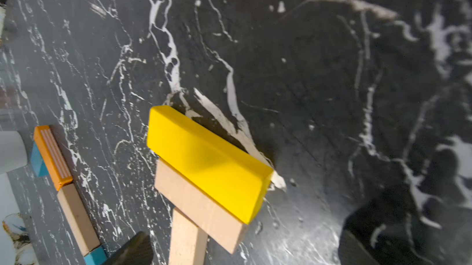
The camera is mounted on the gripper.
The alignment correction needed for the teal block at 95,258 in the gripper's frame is 20 centimetres to the left and 16 centimetres down.
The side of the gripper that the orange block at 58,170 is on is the left.
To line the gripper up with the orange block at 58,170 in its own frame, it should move 26 centimetres to the left and 8 centimetres down.
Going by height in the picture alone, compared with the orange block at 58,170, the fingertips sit lower.
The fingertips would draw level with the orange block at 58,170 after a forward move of 15 centimetres.
